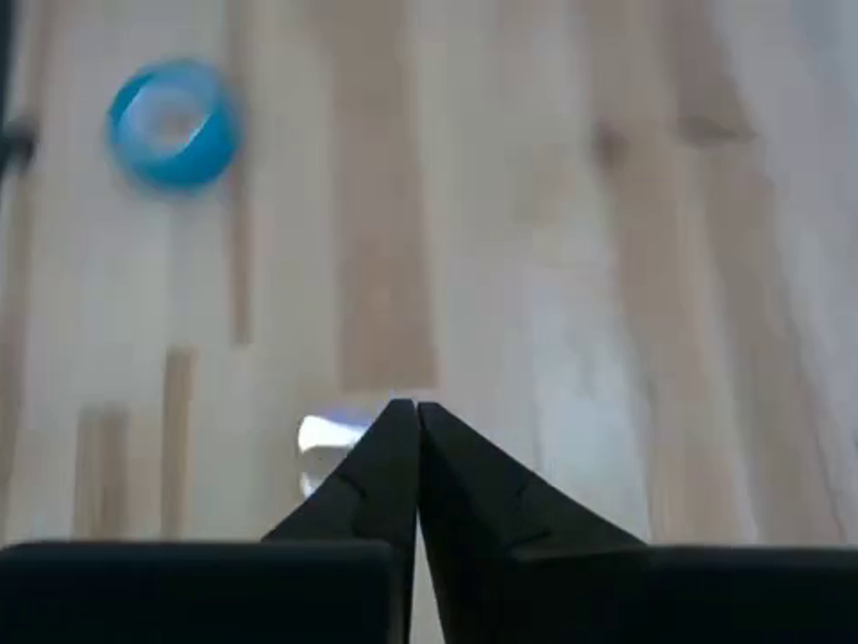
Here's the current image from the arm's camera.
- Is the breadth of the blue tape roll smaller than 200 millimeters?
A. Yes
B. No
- A
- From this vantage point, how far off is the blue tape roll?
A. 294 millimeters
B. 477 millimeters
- A
